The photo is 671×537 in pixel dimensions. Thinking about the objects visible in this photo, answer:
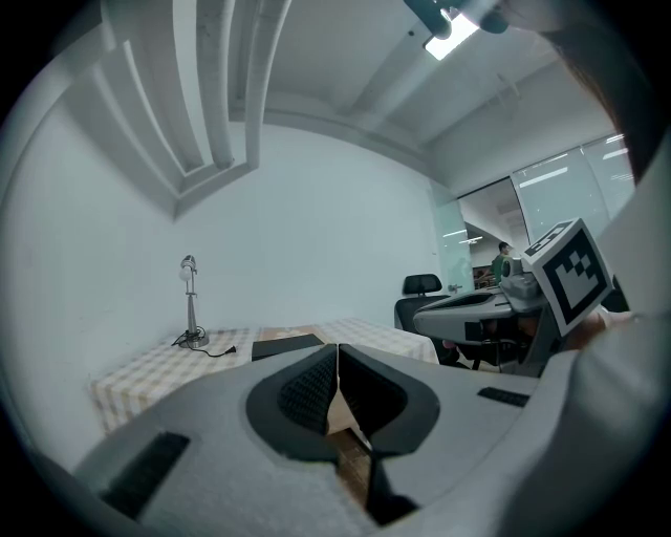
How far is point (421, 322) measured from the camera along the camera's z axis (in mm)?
154

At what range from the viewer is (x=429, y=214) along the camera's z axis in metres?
1.732

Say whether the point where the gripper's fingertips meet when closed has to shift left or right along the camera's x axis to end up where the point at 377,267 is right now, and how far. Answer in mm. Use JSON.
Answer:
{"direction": "right", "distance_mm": 347}

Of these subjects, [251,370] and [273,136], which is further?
[273,136]

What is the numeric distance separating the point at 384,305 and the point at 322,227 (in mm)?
808

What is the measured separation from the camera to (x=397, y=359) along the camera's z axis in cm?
8.1

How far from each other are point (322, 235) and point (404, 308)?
0.923m

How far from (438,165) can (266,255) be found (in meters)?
3.228

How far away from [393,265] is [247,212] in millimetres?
1229

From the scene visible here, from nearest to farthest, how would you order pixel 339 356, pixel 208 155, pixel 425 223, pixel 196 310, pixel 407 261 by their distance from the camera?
pixel 339 356 → pixel 196 310 → pixel 208 155 → pixel 407 261 → pixel 425 223

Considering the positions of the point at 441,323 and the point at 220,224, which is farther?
the point at 220,224

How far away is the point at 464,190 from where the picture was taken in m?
2.012

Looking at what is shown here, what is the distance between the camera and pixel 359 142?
149.6 centimetres

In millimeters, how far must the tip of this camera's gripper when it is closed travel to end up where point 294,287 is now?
929

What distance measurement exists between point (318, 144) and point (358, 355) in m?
1.630

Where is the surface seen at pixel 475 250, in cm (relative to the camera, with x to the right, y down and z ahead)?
(378.1, -47.1, 342.3)

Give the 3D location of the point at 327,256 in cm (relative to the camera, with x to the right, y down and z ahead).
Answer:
(-5.4, -7.9, 111.5)

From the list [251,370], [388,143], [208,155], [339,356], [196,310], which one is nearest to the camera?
[251,370]

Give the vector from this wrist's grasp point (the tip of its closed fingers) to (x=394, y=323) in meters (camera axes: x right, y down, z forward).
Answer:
(0.515, 0.440, 1.188)

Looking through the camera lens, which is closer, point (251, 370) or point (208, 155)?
point (251, 370)

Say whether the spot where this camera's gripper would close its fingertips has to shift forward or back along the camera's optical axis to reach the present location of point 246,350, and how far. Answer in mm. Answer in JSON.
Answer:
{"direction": "forward", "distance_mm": 464}

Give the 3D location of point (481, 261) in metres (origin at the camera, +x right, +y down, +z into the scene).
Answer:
(3.924, -0.158, 3.333)

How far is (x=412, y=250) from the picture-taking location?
59.15 inches

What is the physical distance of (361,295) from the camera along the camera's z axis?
119.1cm

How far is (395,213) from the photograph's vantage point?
4.826 ft

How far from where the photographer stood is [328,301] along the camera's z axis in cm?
107.8

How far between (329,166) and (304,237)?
0.706 meters
